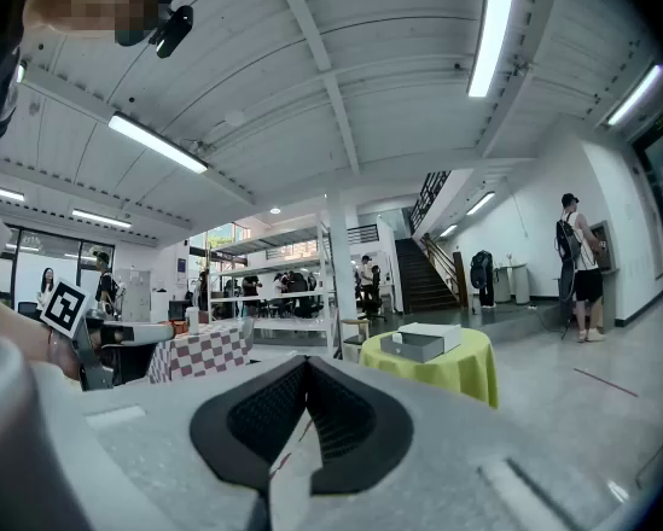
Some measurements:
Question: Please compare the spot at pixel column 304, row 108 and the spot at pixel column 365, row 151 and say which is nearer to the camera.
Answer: spot at pixel column 304, row 108

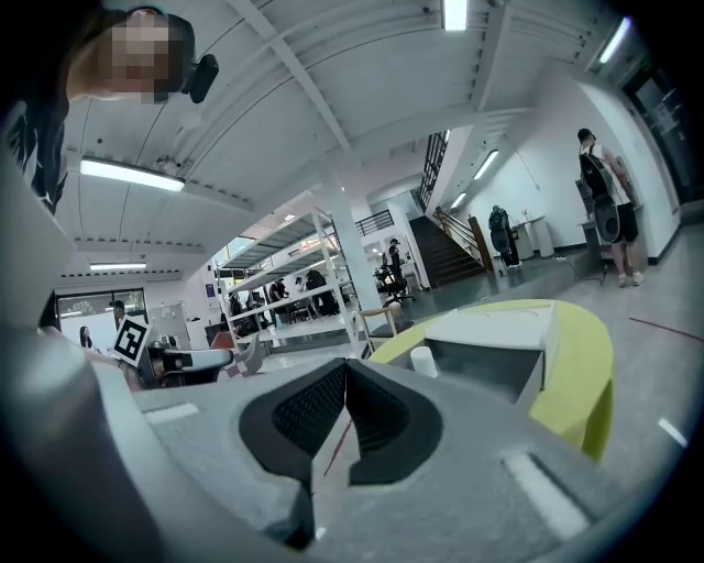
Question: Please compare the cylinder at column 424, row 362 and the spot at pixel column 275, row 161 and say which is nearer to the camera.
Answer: cylinder at column 424, row 362

